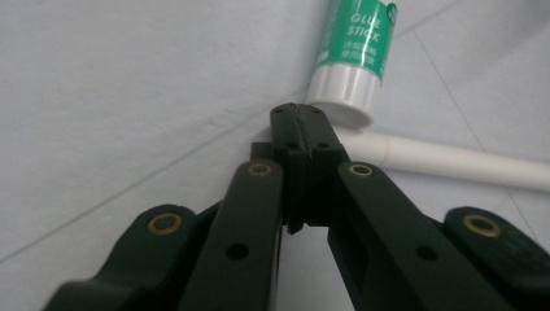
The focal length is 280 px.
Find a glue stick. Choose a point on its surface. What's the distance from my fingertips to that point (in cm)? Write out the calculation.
Where the fingertips would meet: pixel (287, 143), depth ≈ 10.8 cm
Glue stick: pixel (346, 80), depth ≈ 9.9 cm
Ahead = object depth − fingertip depth = 9.9 − 10.8 = -0.9 cm
Right of the fingertips ≈ 2.1 cm
Down from the fingertips ≈ -2.2 cm
Distance = √(ahead² + right² + down²) = √((-0.9)² + 2.1² + (-2.2)²) = 3.2 cm
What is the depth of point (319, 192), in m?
0.08
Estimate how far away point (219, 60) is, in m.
0.10
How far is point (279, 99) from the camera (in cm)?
10.9
